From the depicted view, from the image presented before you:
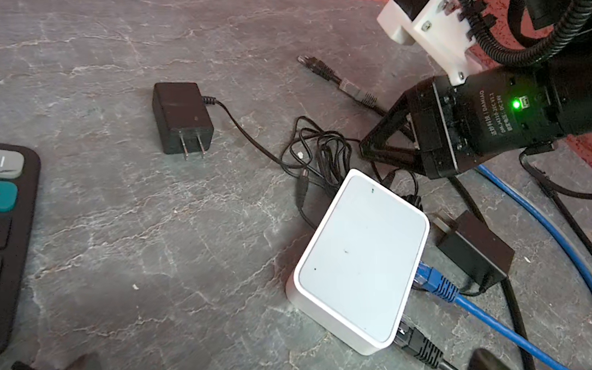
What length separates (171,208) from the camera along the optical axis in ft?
0.825

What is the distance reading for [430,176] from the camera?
0.903ft

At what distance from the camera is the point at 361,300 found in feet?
0.768

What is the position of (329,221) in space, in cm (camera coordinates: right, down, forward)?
(2.2, 2.2, 25.6)

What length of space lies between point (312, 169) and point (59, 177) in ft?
0.621

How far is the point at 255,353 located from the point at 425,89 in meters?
0.200

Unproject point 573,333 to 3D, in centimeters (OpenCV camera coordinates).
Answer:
(23.3, 11.5, 32.6)

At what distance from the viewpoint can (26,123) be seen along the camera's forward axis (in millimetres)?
248

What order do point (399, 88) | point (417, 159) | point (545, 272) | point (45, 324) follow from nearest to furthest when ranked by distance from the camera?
point (45, 324), point (417, 159), point (545, 272), point (399, 88)

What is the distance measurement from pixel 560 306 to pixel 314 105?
0.282m

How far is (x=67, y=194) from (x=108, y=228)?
0.035 meters

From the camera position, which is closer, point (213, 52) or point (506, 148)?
point (506, 148)

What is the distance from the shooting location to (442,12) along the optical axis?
0.273 metres

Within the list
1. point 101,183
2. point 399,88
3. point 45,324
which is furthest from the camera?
point 399,88

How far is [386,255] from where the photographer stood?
0.843 feet

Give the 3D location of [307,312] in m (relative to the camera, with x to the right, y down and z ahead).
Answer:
(0.007, 0.073, 0.235)

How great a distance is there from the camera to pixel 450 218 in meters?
0.351

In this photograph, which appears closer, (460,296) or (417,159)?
(460,296)

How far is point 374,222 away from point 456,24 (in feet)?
0.498

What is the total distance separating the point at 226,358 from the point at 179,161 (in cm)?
13.6

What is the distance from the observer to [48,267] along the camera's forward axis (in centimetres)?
20.2

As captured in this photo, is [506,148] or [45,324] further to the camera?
[506,148]

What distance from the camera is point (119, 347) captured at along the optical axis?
0.194m
